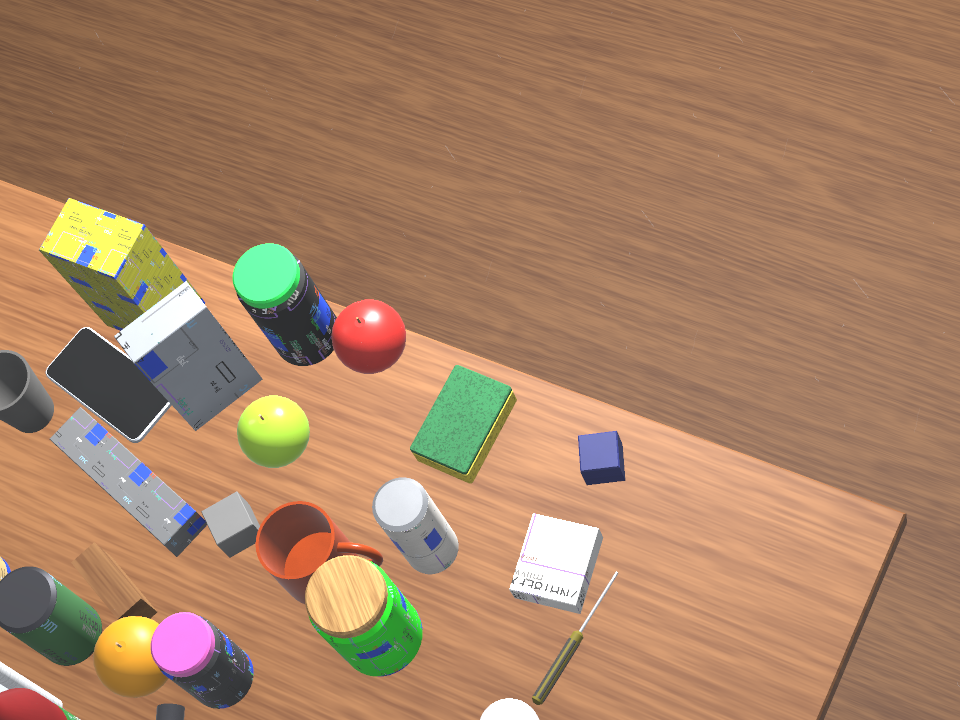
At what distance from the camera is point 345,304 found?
3169mm

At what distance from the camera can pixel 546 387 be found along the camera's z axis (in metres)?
2.028

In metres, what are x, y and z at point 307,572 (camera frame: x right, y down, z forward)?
(-0.162, 0.200, 1.908)

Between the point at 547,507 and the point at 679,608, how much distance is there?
0.546 feet

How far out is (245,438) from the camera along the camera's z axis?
6.600 feet

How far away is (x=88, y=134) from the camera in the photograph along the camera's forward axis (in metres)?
3.409

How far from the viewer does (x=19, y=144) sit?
3.431m

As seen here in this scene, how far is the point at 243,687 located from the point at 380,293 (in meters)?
1.289

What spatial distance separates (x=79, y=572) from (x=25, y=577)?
8.4 cm

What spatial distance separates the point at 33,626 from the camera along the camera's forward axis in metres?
1.909

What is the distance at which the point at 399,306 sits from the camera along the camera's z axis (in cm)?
314.7

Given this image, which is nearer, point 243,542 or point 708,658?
point 708,658

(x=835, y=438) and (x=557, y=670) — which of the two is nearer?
(x=557, y=670)

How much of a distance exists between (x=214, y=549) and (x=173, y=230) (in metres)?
1.341

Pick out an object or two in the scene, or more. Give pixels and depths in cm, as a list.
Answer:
- block (112, 584): 199.2 cm
- cube (232, 524): 199.6 cm

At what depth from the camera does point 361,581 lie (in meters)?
1.837

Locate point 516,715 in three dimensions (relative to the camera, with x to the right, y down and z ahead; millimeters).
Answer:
(33, 322, 1842)

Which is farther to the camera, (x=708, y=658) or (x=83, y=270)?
(x=83, y=270)
